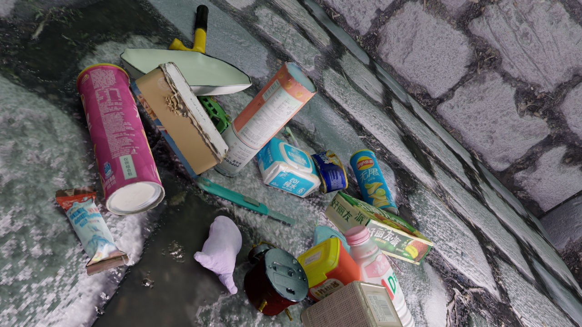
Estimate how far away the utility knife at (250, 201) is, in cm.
70.7
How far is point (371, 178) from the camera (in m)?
1.032
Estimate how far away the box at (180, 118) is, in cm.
63.8
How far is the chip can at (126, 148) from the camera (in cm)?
55.4
